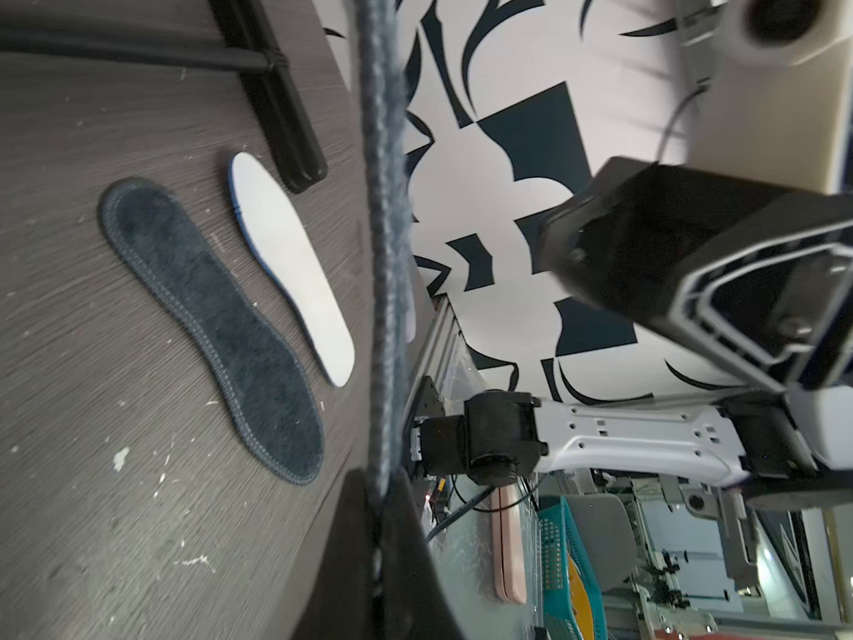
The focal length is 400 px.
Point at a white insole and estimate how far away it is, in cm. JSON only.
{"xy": [266, 216], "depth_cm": 36.7}
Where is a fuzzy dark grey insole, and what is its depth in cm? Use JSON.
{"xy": [154, 236], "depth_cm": 26.6}
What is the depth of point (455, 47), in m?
0.612
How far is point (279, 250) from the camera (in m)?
0.372
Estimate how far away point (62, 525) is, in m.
0.192
